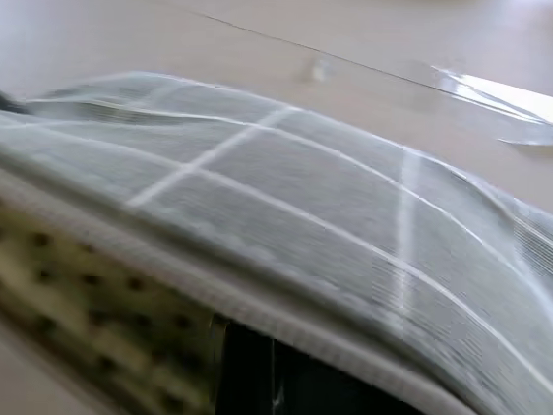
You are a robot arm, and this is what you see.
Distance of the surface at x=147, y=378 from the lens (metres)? 0.094 m from the camera.
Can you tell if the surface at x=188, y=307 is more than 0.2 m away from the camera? no
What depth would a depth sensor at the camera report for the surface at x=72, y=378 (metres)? About 0.100 m.
